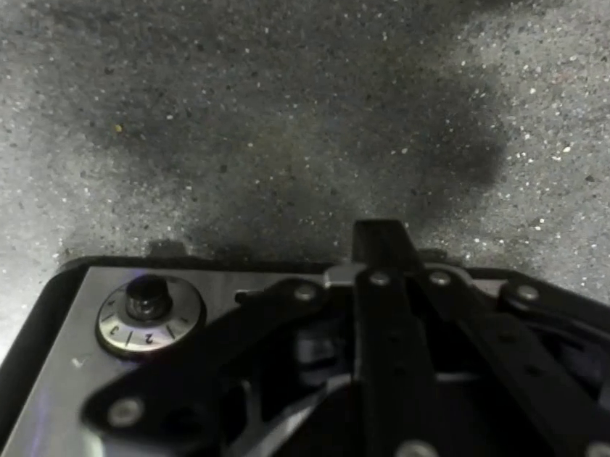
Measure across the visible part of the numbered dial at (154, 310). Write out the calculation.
True size ≈ 4.9 cm
Edge pixels: (100, 340), (194, 289)
Size in the image = √((194 − 100)² + (340 − 289)²) = 107 px
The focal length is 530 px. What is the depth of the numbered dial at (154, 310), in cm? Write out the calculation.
Depth = focal length × true size / size in the image = 530 × 4.9 / 107 = 24.3 cm
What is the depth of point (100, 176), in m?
0.267
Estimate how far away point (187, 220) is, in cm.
28.3
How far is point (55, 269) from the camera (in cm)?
30.6
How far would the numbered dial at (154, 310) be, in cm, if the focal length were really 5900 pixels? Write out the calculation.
Depth = focal length × true size / size in the image = 5900 × 4.9 / 107 = 270.2 cm
